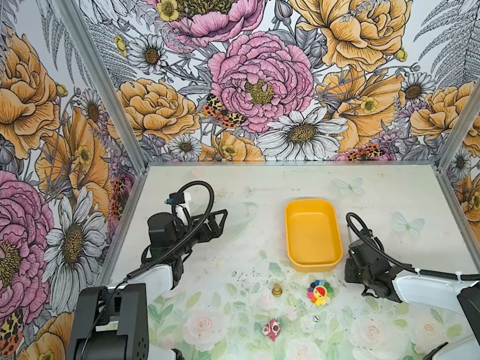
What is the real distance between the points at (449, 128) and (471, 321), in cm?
86.9
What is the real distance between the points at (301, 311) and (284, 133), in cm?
62.8
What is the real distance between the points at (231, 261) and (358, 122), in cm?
65.7
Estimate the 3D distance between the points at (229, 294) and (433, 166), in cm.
93.1
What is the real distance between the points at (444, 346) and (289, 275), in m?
0.427
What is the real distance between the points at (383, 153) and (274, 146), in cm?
43.7
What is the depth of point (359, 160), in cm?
128.3
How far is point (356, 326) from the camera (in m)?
0.851
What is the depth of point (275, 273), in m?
0.945
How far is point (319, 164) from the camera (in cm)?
128.2
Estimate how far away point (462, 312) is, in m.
0.521
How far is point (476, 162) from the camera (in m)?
1.083
